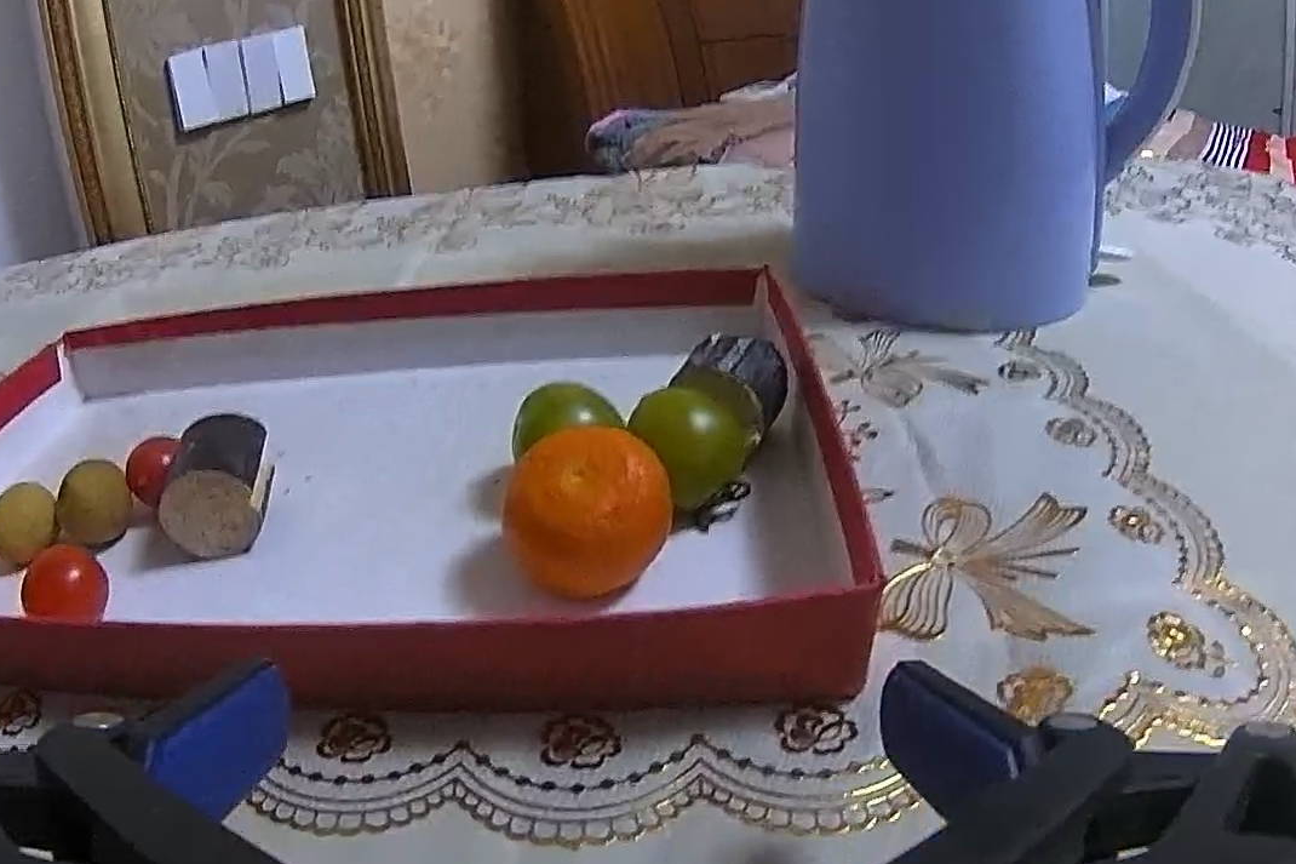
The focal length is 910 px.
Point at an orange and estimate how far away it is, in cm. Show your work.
Position in the image: (585, 507)
Endpoints: (503, 511), (671, 511)
Size in the image = 671 - 503 = 168 px
Actual size ≈ 4.2 cm
Depth = focal length · actual size / size in the image = 910 · 4.2 / 168 = 22.8 cm
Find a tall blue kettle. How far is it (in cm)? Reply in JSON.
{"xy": [962, 141], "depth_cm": 33.5}
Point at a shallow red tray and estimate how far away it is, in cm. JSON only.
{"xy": [377, 584], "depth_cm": 25.0}
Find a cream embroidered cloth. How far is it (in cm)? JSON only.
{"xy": [1278, 480], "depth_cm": 24.2}
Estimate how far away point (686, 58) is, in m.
1.288
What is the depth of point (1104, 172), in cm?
36.4
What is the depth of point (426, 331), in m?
0.359
